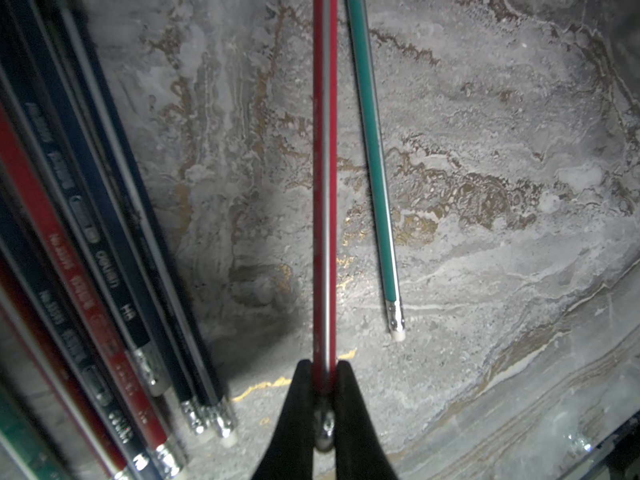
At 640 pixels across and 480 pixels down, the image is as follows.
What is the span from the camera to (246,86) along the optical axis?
0.336 feet

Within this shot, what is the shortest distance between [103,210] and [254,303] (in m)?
0.062

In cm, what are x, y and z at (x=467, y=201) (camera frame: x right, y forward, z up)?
(7.6, 13.6, 1.9)

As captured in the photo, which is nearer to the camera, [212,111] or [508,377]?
[212,111]

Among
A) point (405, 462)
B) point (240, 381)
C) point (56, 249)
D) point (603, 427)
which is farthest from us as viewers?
point (603, 427)

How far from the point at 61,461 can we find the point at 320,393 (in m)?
0.100

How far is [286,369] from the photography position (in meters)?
0.122

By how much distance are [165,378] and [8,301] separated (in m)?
0.054

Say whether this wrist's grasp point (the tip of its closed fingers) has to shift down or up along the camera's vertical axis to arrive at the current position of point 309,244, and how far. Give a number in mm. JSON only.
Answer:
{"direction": "up", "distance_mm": 45}

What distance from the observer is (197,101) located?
0.099 metres

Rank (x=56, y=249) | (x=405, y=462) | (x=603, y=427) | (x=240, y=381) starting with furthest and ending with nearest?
(x=603, y=427) > (x=405, y=462) > (x=240, y=381) > (x=56, y=249)

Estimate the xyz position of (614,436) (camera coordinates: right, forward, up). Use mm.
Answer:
(216, 197, -135)

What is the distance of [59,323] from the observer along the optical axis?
0.093 m

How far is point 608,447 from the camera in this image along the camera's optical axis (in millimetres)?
196

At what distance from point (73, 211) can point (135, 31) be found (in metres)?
0.061

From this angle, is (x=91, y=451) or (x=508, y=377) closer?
(x=91, y=451)

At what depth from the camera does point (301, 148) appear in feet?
0.364

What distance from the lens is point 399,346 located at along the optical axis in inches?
5.38

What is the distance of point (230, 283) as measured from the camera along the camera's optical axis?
111 mm

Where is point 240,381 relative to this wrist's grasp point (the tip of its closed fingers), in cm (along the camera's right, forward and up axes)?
(-3.6, 2.0, -0.9)

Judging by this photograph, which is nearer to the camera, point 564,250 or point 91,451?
point 91,451

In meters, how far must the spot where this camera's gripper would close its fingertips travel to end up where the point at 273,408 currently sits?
0.041

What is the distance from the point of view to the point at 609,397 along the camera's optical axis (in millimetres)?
190

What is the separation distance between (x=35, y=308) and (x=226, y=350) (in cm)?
6.3

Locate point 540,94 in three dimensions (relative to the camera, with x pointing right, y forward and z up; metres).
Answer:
(0.122, 0.141, 0.075)

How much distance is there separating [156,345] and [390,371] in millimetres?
105

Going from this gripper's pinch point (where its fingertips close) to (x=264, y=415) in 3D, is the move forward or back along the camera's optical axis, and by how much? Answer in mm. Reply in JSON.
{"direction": "forward", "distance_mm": 24}
